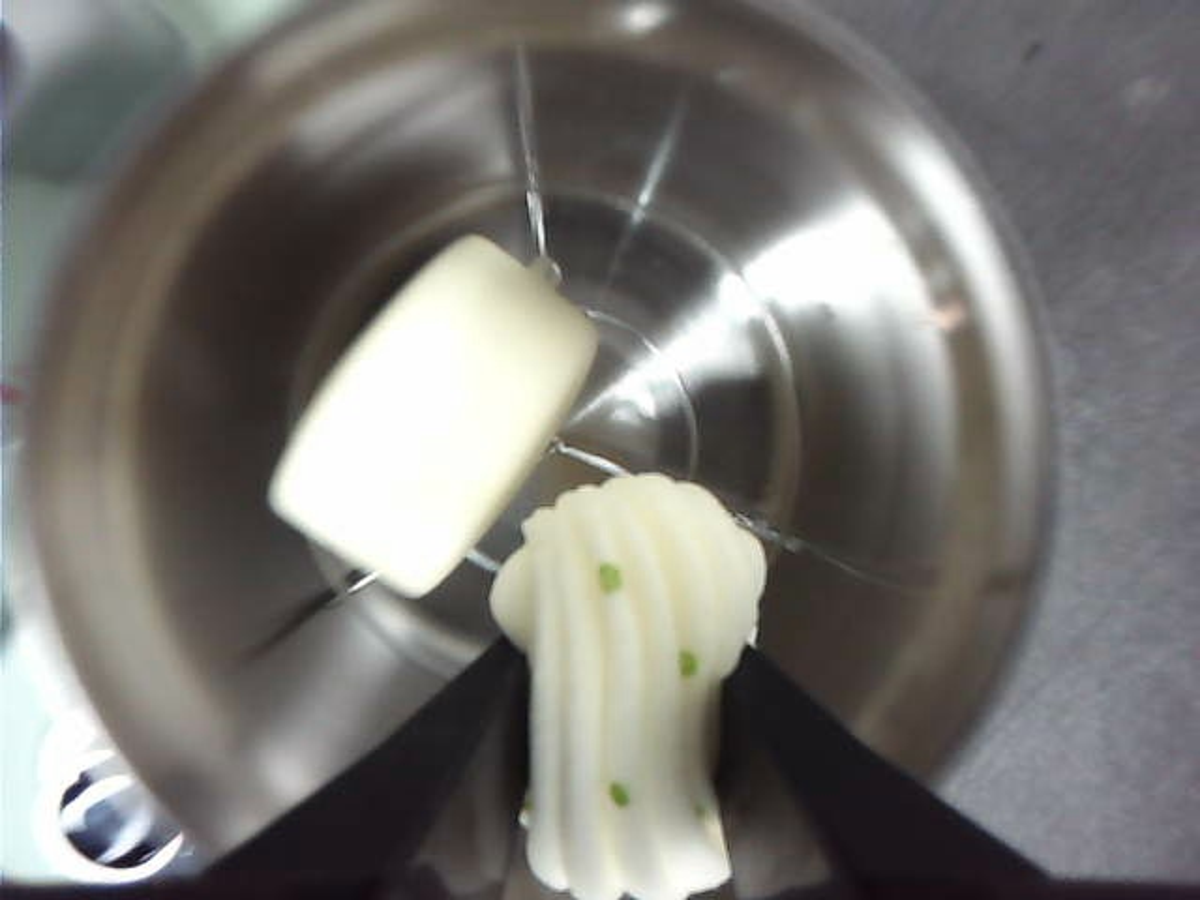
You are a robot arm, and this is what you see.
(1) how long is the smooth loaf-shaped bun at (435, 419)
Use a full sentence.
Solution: Tip to tip, the smooth loaf-shaped bun at (435, 419) measures about 6.2 centimeters.
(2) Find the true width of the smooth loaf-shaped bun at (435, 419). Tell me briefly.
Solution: The smooth loaf-shaped bun at (435, 419) is roughly 3.6 centimeters across.
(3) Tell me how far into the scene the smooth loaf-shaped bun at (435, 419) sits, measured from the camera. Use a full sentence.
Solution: The smooth loaf-shaped bun at (435, 419) has a depth from the camera of 13.7 centimeters.
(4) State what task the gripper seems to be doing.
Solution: Moving bun-like items into or out of a metal bowl
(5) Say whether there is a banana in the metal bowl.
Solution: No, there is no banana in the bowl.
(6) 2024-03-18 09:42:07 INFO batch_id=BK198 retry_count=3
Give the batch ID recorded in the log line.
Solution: BK198
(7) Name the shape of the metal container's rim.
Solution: Round
